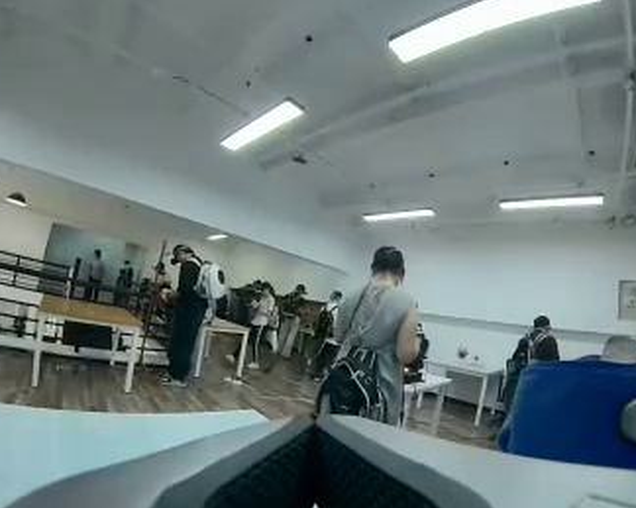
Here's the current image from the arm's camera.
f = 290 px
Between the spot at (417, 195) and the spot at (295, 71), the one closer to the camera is the spot at (295, 71).
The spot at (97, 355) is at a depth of 299 centimeters.
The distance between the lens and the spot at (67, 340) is 311 centimeters.
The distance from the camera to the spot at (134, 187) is 344 centimeters.
